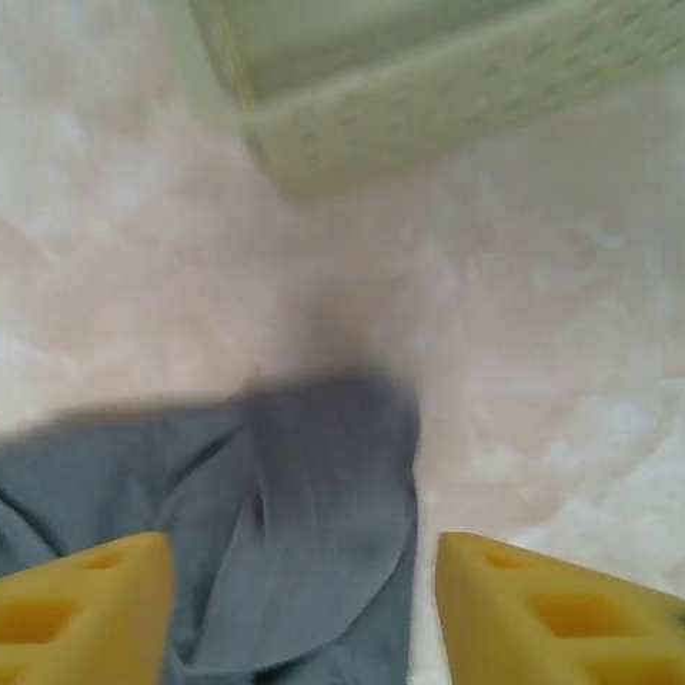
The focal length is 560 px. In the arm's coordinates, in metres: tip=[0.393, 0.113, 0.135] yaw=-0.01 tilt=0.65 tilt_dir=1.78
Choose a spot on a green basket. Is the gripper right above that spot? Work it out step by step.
Green basket: at (343, 93)
Going straight down, the gripper lands at: (351, 501)
Offset right in the image ≈ 0.006 m
Offset up in the image ≈ 0.112 m
Image right, in the arm's axes = (cos(yaw), sin(yaw)) = (cos(-0.01), sin(-0.01)) = (1.000, -0.010)
Image up, in the arm's axes = (-sin(yaw), cos(yaw)) = (0.010, 1.000)
Move = offset right * image right + offset up * image up = 0.006 * (1.000, -0.010) + 0.112 * (0.010, 1.000) = (0.007, 0.112) m
Target = tip + move = (0.393, 0.113) + (0.007, 0.112) = (0.400, 0.225) m
Length of the move = sqrt(0.007^2 + 0.112^2) = 0.112 m
Lined up (within 0.02 m)? 0.112 >= 0.02, so no
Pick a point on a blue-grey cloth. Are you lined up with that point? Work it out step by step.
Blue-grey cloth: at (278, 488)
Going straight down, the gripper lands at: (351, 501)
Offset right in the image ≈ -0.027 m
Offset up in the image ≈ 0.005 m
Image right, in the arm's axes = (cos(yaw), sin(yaw)) = (cos(-0.01), sin(-0.01)) = (1.000, -0.010)
Image up, in the arm's axes = (-sin(yaw), cos(yaw)) = (0.010, 1.000)
Move = offset right * image right + offset up * image up = -0.027 * (1.000, -0.010) + 0.005 * (0.010, 1.000) = (-0.027, 0.005) m
Target = tip + move = (0.393, 0.113) + (-0.027, 0.005) = (0.366, 0.118) m
Length of the move = sqrt((-0.027)^2 + 0.005^2) = 0.027 m
Lined up (within 0.02 m)? 0.027 >= 0.02, so no
